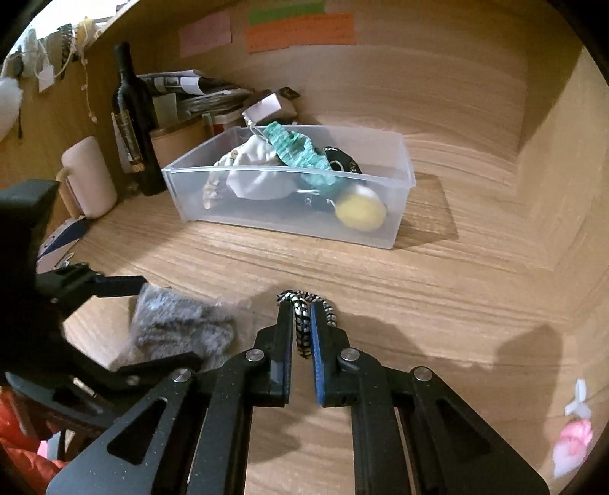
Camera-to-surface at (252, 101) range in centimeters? 32.8 centimeters.
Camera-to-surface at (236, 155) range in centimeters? 22.2 centimeters.
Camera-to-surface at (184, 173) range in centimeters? 21.4 centimeters.
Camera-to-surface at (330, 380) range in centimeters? 6.8 centimeters.
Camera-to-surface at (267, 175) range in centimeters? 19.1 centimeters.
